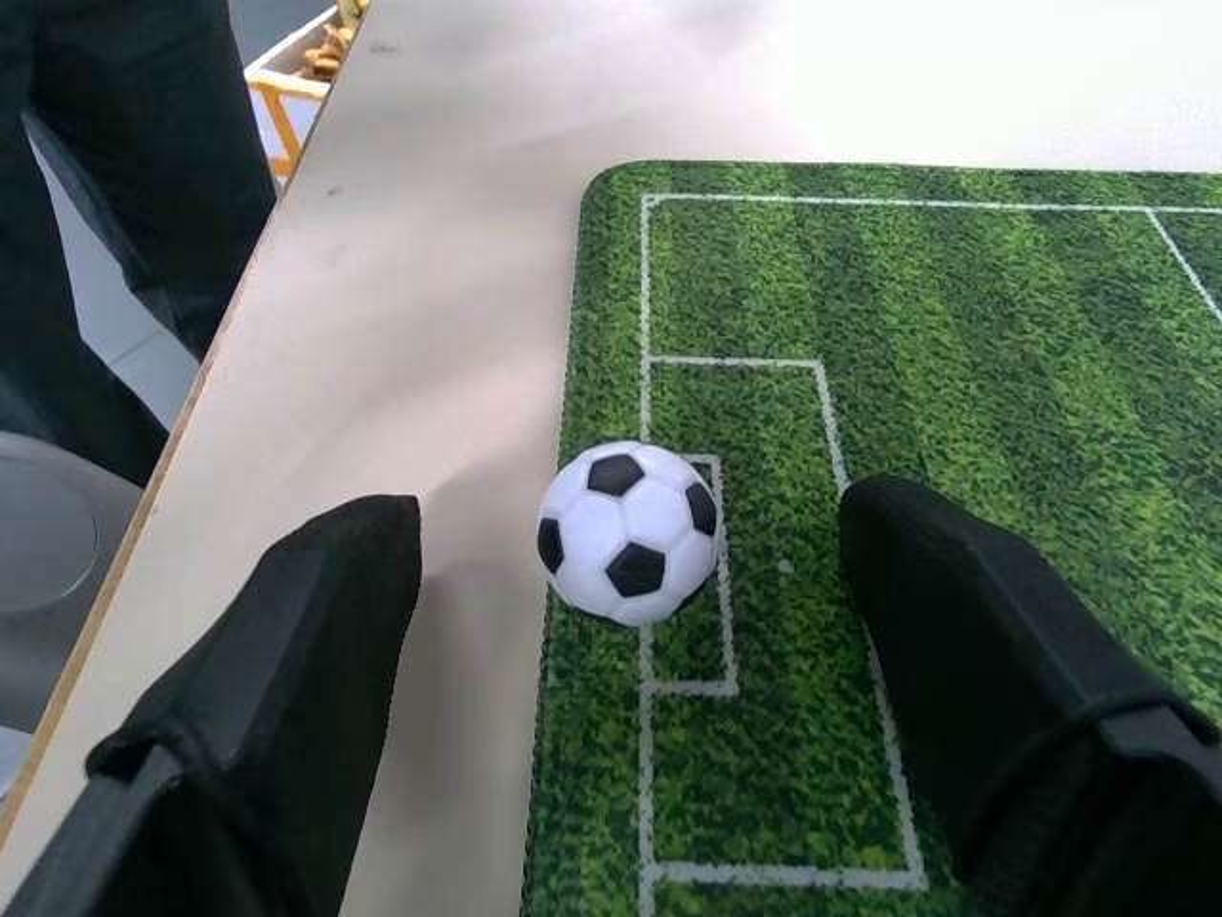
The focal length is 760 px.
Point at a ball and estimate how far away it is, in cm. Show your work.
Position in the image: (629, 533)
Endpoints: (628, 442), (628, 625)
Size in pixels = 625 - 442 = 183 px
Physical size ≈ 2.2 cm
Distance = focal length · physical size / size in pixels = 760 · 2.2 / 183 = 9.1 cm
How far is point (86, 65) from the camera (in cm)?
55.7
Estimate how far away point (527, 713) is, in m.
0.10
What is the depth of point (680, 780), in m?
0.09
